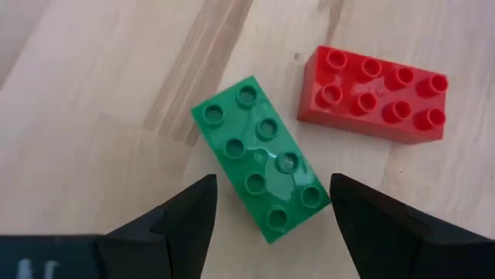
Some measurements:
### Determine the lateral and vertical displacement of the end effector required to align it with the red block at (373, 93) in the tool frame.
right: 1.7 inches / up: 1.4 inches

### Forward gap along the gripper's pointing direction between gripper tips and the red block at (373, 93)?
0.6 inches

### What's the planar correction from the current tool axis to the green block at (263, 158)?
left: 0.2 inches / up: 0.5 inches

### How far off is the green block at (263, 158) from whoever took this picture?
4.1 inches

